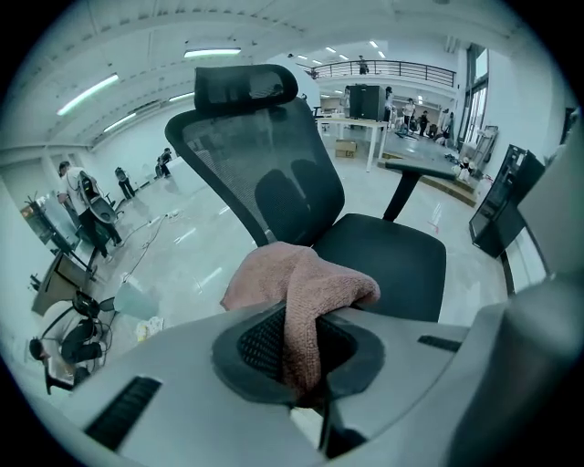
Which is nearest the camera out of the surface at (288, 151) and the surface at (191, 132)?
The surface at (191, 132).
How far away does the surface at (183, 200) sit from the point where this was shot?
About 202.3 centimetres.
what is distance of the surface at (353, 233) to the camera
About 51.8 centimetres.
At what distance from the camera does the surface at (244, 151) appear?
About 35.2 centimetres.
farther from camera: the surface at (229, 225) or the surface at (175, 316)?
The surface at (229, 225).
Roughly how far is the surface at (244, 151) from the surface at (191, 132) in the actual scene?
About 15.5 centimetres.
